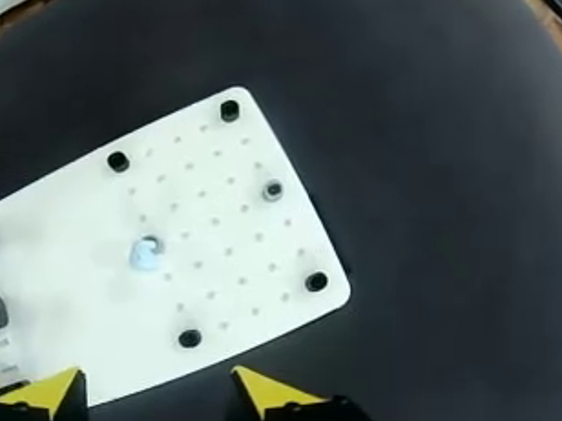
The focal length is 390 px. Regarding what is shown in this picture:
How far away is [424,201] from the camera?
0.258 m

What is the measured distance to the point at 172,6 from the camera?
0.283 m

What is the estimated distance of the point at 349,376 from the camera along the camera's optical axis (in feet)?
0.734

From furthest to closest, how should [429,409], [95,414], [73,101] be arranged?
[73,101]
[429,409]
[95,414]

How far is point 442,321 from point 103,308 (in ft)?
0.728

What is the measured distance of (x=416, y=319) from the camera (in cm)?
23.7

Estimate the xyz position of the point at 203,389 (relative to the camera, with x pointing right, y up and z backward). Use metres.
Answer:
(-0.042, -0.108, -0.212)

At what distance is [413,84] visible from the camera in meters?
0.282

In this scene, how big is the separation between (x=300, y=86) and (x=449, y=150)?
0.397ft

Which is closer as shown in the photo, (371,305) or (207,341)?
(207,341)

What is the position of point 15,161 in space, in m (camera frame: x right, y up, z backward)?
(-0.192, 0.040, -0.235)

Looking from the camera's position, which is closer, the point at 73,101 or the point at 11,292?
the point at 11,292

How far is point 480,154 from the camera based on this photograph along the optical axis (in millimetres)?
274

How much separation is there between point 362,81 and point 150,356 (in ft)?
0.791

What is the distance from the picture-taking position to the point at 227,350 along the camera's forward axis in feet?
0.708

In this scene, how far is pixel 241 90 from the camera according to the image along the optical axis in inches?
10.17

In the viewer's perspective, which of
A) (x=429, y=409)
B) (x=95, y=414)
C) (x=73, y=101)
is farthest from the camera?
(x=73, y=101)

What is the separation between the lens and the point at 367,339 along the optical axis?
0.230 m

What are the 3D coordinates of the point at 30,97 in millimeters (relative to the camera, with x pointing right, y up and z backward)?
(-192, 96, -250)

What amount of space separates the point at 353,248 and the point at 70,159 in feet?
0.660

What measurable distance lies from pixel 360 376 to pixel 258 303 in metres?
0.082

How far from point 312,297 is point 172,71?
186mm

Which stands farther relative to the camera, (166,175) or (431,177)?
(431,177)
